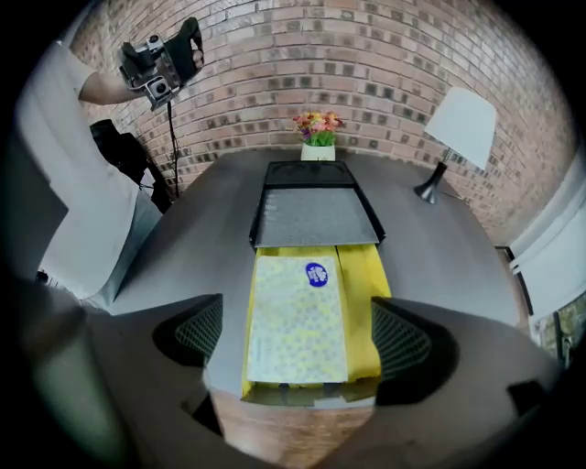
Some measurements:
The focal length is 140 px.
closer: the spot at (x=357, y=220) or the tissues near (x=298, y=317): the tissues near (x=298, y=317)
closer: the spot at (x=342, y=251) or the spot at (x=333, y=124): the spot at (x=342, y=251)
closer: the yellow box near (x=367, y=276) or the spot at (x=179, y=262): the yellow box near (x=367, y=276)
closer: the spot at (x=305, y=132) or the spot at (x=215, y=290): the spot at (x=215, y=290)
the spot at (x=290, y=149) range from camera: 24.7 in
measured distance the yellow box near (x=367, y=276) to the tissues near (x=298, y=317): 5.2 in
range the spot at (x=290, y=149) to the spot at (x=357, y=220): 22.4 in
